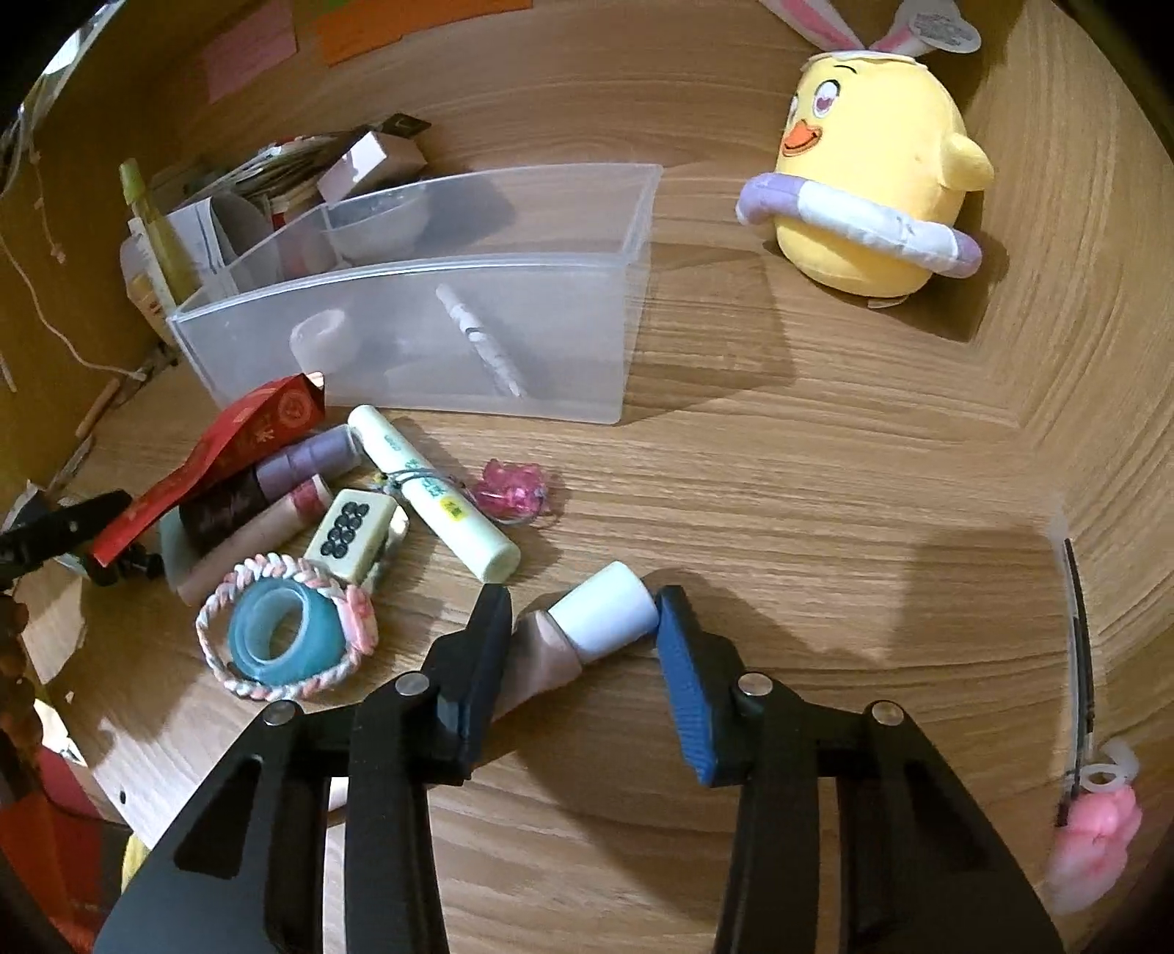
[request] Suppose two grippers wait at opposite side edges of the image. Which one, right or left, has the longer reach to the yellow chick plush?
Options: right | left
[reply] left
[request] If the image's left-right axis were kept as is, which side of the yellow chick plush would the white cap at (609, 610) be on: left or right?
Options: right | left
[reply] left
